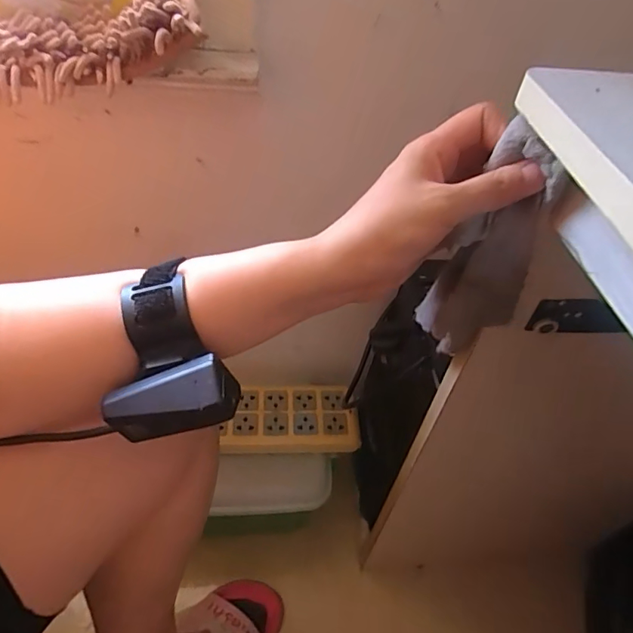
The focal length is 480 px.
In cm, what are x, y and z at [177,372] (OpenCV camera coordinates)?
(-7.5, 3.0, 26.0)

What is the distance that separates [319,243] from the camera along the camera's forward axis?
267mm

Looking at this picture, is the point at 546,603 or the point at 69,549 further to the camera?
the point at 546,603

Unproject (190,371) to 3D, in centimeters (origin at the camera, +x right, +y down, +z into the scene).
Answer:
(-6.8, 2.9, 25.9)

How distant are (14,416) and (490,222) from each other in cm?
28.8

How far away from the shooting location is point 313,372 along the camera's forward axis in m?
0.752

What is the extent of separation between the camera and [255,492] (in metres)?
0.637

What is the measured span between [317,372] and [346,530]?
0.254 meters

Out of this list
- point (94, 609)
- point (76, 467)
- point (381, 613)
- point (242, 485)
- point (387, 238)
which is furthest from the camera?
point (381, 613)

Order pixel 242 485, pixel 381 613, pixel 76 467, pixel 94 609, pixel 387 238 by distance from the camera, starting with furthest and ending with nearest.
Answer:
pixel 381 613 → pixel 242 485 → pixel 94 609 → pixel 76 467 → pixel 387 238

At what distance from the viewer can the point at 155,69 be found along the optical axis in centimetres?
38.1

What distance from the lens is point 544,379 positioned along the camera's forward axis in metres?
0.539

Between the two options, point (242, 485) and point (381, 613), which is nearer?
point (242, 485)

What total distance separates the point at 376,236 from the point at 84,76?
259 mm

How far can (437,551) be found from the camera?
0.755 meters

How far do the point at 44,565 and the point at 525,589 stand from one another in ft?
2.344

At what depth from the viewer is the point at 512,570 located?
760 millimetres

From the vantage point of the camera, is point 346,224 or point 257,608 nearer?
point 346,224

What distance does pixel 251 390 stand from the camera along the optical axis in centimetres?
69.3

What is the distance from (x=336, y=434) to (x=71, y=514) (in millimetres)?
399

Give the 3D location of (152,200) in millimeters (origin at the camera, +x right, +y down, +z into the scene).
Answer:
(-181, -128, 533)

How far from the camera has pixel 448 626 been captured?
0.710 m

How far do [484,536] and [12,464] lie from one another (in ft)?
2.339
